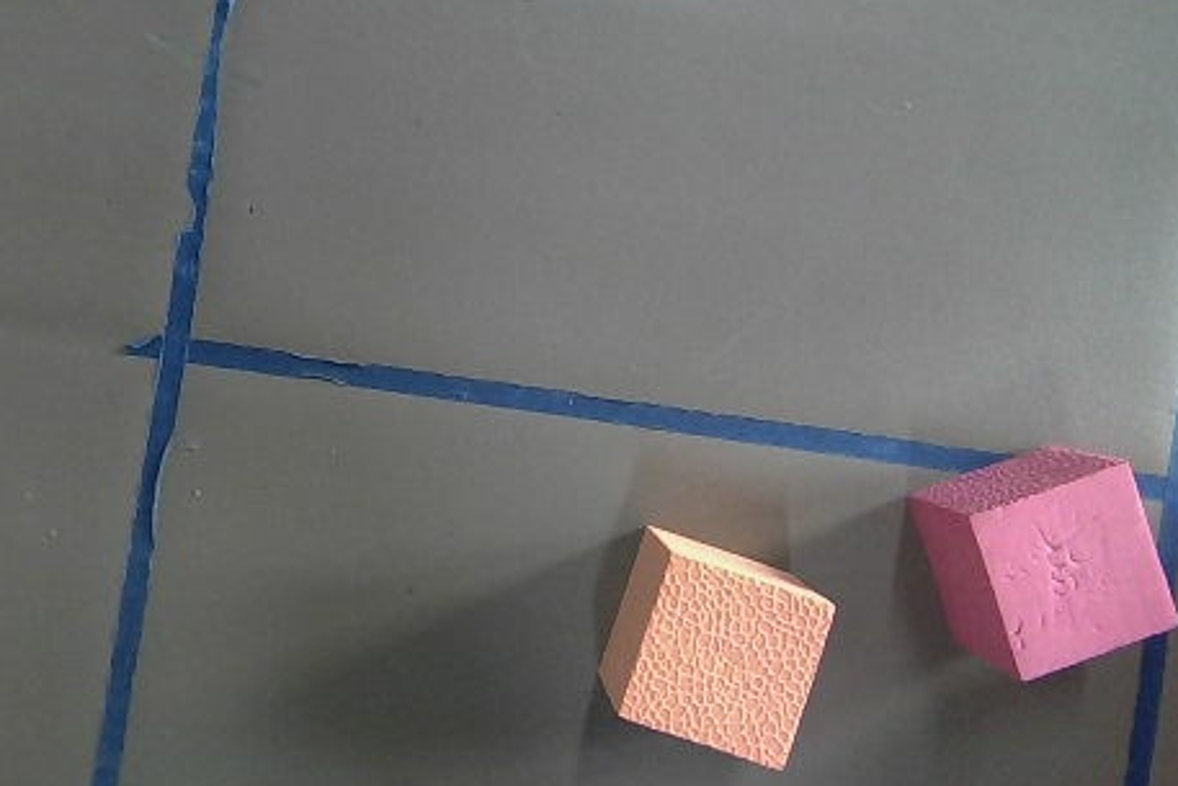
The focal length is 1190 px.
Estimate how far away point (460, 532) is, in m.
0.463
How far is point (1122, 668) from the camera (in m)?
0.472
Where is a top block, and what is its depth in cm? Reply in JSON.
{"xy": [1040, 547], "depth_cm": 41.2}
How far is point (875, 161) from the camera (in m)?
0.471
